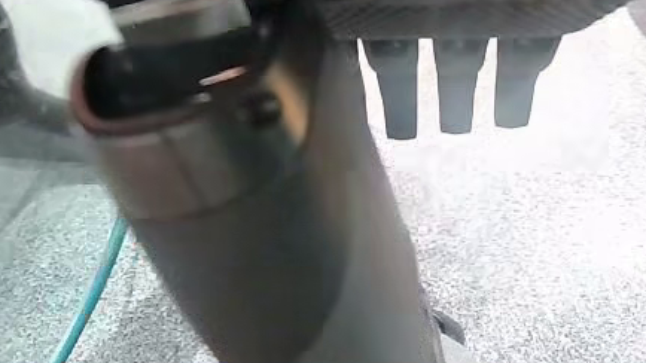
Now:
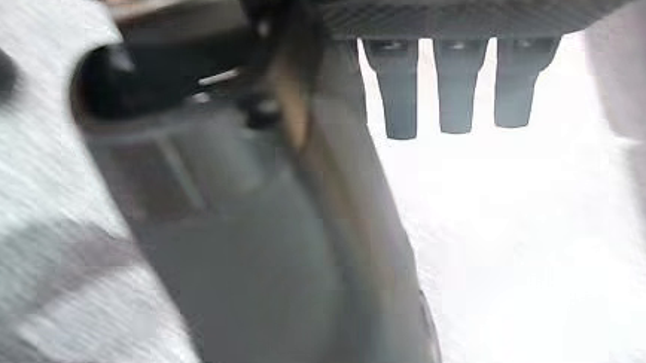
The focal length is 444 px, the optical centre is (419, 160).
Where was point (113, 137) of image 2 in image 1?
on the gripper
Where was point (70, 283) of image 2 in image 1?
hidden
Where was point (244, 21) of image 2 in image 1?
on the gripper
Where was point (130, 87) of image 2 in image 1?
on the gripper
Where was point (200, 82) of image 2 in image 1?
on the gripper
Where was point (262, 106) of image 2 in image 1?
on the gripper
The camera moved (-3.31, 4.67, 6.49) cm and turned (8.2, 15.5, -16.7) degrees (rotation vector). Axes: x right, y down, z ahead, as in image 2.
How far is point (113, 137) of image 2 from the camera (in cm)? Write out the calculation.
In image 1: it moves with the camera, so can't triangulate
Depth by eye ~ 4.8 cm
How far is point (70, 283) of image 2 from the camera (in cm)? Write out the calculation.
In image 1: hidden, so can't triangulate
Depth by eye ~ 41.8 cm
